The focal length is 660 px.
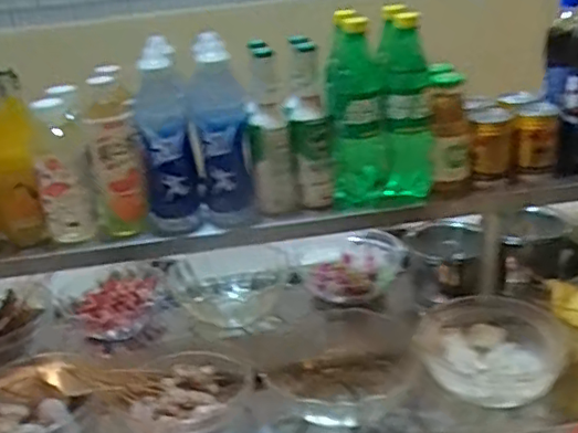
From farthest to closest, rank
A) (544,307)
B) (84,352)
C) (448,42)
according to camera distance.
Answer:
(448,42) > (84,352) > (544,307)

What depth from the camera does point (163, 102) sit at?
0.882 metres

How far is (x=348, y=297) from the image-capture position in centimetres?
119.1

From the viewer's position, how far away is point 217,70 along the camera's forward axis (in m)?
0.870

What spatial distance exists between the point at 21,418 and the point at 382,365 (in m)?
0.561

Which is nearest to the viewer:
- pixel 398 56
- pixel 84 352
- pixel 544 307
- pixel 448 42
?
pixel 398 56

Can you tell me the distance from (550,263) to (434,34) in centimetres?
123.8

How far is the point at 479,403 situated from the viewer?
90.4cm

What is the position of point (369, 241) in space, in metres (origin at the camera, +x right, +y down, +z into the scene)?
(0.152, 0.047, 1.252)

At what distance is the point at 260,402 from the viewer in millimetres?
966

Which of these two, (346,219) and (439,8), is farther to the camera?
(439,8)

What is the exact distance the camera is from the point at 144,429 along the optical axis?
0.852 metres

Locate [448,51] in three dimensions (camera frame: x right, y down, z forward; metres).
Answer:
(0.547, -0.569, 2.299)

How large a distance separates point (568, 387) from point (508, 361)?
8.7 cm

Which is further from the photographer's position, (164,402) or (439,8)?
(439,8)

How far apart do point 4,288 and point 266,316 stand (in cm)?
52.2

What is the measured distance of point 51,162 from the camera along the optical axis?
0.889 m

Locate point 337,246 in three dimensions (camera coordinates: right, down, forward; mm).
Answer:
(93, 59, 1279)

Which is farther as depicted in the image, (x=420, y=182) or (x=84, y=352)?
(x=84, y=352)

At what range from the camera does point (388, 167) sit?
93.7 cm

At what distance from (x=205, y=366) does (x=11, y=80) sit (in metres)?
0.495

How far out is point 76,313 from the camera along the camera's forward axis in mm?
1247

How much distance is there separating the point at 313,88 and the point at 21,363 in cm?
68.3
